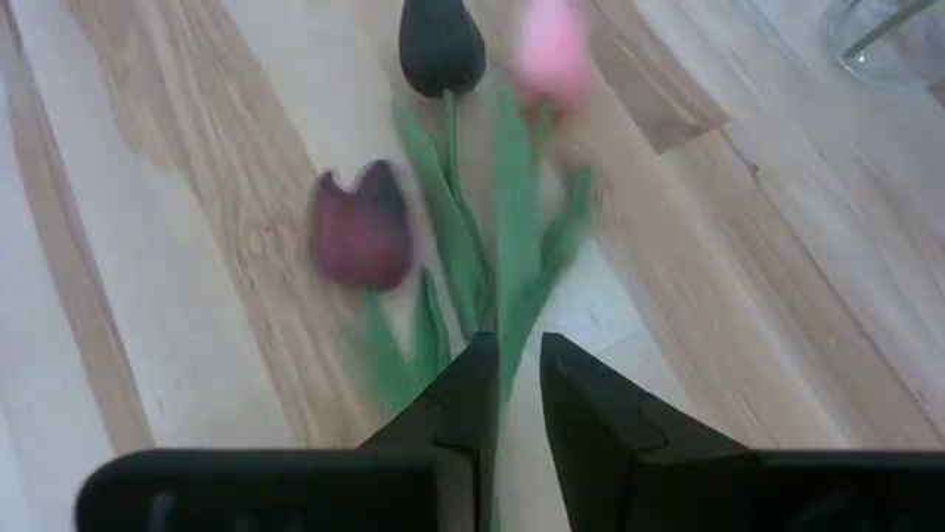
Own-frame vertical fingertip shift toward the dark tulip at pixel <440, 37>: up
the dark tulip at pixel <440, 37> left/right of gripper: left
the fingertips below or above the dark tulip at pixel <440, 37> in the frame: below
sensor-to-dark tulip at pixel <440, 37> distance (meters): 0.181
